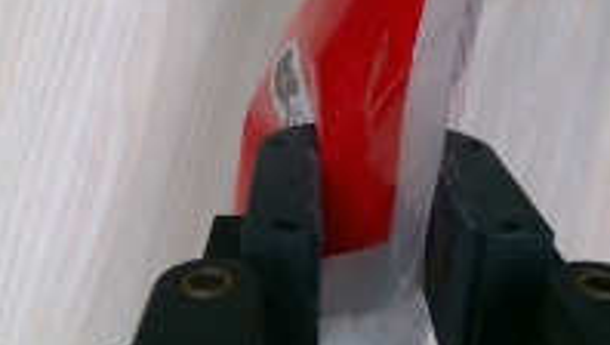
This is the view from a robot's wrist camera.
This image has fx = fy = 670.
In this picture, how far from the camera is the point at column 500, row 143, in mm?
It's roughly 344 millimeters from the lens.

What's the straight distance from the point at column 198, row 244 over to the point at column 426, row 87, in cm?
Roughly 26.1 centimeters in a straight line.

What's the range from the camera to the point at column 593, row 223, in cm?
33.9 centimeters from the camera.

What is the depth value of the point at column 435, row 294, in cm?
It's about 9.8 centimeters away.

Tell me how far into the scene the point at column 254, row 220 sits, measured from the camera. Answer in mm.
I'd estimate 85 millimeters.

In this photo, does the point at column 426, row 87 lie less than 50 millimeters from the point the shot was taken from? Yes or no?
no

